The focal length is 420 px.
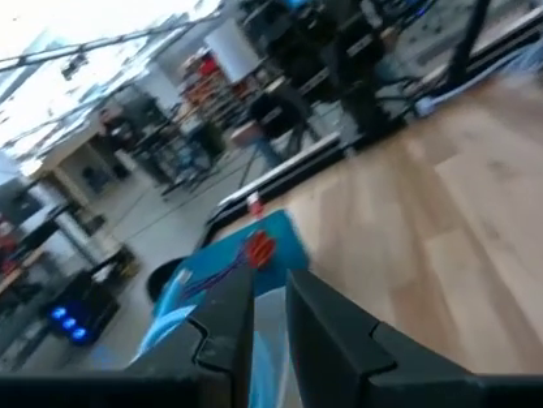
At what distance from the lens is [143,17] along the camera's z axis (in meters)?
5.003

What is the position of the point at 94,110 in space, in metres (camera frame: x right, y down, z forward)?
(-2.191, -1.156, 5.063)

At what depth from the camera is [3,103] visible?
4408mm

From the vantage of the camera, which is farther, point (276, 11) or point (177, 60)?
point (177, 60)

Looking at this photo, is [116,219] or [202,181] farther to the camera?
[202,181]

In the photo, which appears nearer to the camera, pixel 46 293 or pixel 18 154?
pixel 46 293

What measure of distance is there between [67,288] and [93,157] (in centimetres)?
213.4

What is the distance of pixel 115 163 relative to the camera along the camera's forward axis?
5.212 meters

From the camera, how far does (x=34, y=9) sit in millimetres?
4444

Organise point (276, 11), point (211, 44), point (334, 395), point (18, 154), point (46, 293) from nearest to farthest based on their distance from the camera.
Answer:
point (334, 395)
point (276, 11)
point (211, 44)
point (46, 293)
point (18, 154)

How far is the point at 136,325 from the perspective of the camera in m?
3.242

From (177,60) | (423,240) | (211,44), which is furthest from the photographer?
(177,60)

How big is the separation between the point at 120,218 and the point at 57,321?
6.454ft

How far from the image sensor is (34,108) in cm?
463.5

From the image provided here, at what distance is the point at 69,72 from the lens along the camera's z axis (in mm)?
4897

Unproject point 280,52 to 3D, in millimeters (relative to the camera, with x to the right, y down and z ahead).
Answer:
(11, -202, 571)

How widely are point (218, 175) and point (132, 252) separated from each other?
150.5 centimetres

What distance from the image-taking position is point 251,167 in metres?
4.901

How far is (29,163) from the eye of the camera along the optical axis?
443.5cm

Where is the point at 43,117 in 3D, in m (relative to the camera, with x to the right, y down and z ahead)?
(-2.638, -0.995, 4.687)

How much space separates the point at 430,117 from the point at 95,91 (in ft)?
16.870

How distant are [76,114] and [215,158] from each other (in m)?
1.845

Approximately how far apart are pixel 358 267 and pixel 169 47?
5.413 meters
